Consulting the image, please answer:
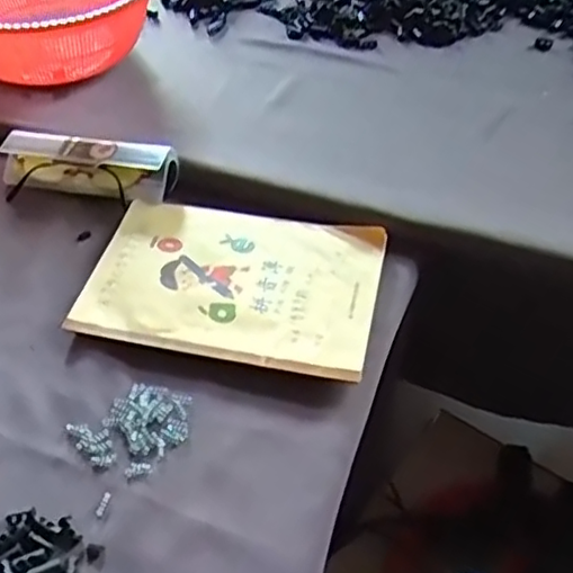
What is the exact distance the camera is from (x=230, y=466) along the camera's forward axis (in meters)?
0.432

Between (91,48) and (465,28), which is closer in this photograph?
(91,48)

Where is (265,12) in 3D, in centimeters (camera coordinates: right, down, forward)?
(-2.6, -32.7, 84.8)

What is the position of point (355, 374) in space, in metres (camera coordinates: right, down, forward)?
(0.045, 0.057, 0.468)

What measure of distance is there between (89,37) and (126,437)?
42.4 cm

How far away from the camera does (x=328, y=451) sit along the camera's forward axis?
0.432 meters

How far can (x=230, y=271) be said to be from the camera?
53.4 cm

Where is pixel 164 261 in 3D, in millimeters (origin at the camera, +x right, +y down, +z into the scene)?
(-93, -19, 538)

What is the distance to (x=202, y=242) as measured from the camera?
0.553 metres

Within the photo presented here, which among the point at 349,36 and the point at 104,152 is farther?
the point at 349,36

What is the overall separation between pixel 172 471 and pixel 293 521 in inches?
3.11

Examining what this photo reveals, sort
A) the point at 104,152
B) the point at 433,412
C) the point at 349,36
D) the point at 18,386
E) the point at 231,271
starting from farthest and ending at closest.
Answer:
the point at 433,412 > the point at 349,36 > the point at 104,152 > the point at 231,271 > the point at 18,386

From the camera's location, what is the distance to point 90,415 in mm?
454

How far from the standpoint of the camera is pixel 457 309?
2.106 feet

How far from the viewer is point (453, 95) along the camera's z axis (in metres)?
0.733

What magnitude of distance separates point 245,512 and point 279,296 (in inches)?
6.48

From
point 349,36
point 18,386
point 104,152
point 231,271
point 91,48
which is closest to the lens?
point 18,386

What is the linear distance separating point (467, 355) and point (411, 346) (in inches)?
2.14

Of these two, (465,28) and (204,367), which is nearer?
(204,367)

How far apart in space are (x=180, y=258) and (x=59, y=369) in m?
0.124

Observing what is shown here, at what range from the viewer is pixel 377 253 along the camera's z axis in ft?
1.791

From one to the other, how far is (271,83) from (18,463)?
45.3cm

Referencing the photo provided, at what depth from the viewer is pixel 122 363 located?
482mm
